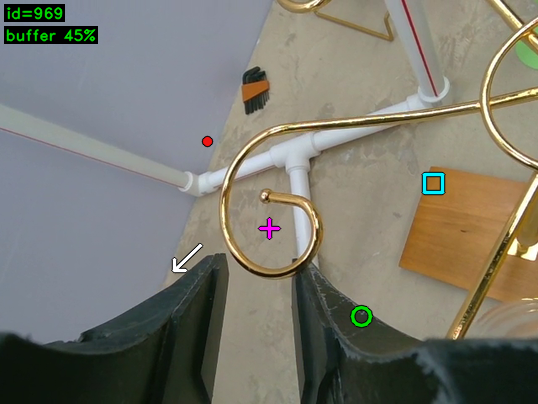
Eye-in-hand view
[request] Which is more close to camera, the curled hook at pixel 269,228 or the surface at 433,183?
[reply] the surface at 433,183
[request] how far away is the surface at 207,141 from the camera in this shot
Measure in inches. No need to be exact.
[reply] 24in
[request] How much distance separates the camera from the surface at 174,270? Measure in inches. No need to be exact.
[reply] 24in
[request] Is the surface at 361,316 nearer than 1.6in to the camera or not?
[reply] no
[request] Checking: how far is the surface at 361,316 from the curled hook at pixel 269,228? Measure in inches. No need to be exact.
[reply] 17in
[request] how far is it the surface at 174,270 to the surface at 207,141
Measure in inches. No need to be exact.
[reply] 9in
